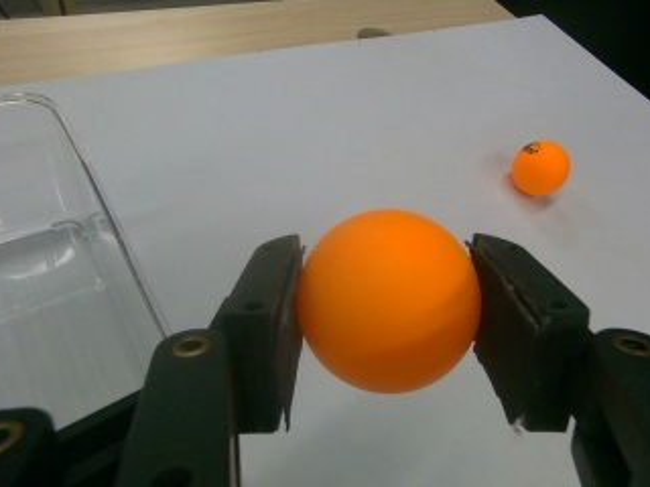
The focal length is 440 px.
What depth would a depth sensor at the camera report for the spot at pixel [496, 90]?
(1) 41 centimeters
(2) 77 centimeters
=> 1
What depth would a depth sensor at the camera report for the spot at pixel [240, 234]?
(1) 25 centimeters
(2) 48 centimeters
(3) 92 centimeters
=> 1
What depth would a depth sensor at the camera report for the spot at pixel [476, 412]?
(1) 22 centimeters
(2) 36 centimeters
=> 1
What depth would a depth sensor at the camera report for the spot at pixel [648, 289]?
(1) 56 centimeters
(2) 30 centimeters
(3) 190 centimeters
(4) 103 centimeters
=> 2
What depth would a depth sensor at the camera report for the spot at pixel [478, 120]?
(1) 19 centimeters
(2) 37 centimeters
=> 2
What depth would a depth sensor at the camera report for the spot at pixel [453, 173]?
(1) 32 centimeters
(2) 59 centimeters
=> 1
